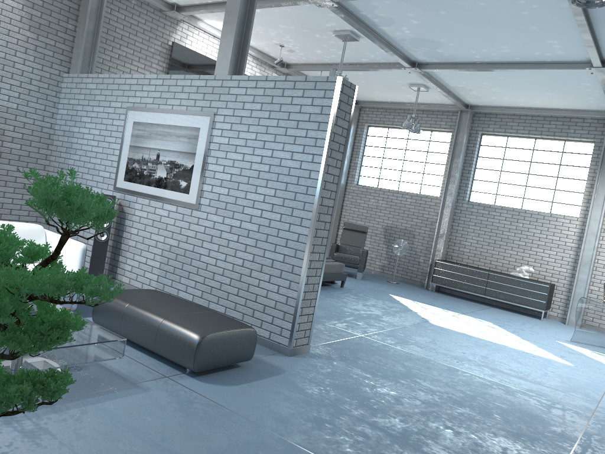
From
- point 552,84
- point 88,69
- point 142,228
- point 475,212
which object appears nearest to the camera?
point 142,228

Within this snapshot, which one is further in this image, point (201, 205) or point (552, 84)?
point (552, 84)

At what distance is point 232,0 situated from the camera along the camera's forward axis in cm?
541

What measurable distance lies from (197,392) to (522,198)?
9073 millimetres

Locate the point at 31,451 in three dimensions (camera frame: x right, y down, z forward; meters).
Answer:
(-1.27, 1.05, 2.45)

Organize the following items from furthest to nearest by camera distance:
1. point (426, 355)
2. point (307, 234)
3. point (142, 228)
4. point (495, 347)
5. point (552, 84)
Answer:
point (552, 84) → point (495, 347) → point (142, 228) → point (426, 355) → point (307, 234)

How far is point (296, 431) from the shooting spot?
3172 millimetres

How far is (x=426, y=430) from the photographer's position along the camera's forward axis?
3564 mm

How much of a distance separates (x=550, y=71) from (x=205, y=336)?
655cm

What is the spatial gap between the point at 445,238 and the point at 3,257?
10.5 m

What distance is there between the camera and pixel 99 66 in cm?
754

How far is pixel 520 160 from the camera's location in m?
10.8

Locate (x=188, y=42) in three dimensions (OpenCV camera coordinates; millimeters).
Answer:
(-1895, -3067, 8730)

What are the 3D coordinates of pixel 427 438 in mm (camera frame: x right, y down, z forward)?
(818, 1383, 3431)

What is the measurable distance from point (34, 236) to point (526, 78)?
7580 mm

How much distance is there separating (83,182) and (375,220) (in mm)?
7314

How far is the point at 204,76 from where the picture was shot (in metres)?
5.54

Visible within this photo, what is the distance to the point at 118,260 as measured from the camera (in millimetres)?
6177

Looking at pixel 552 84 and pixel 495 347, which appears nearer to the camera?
pixel 495 347

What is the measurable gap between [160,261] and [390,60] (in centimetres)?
546

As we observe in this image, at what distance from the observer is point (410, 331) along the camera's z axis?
6.63m

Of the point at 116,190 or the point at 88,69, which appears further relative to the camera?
the point at 88,69

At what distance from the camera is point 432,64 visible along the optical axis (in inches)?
340
